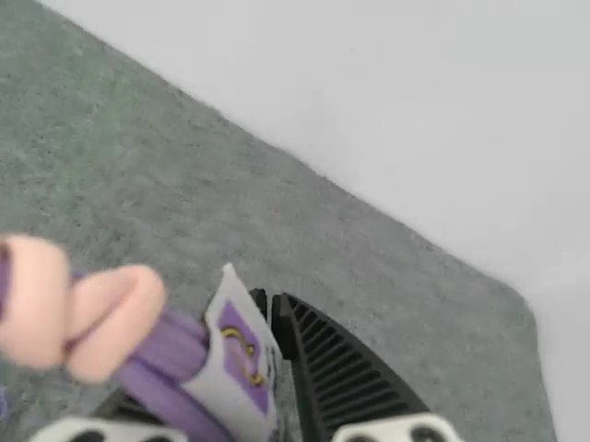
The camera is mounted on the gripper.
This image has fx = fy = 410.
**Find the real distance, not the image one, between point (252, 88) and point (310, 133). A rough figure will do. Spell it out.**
Eight centimetres.

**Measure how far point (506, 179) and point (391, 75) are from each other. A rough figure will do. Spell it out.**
Seventeen centimetres.

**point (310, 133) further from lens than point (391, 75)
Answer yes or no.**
Yes.

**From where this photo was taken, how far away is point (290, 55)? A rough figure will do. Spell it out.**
Thirty-eight centimetres.

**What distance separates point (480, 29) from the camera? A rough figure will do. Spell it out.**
Thirty-four centimetres.

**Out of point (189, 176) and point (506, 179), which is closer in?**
Point (189, 176).

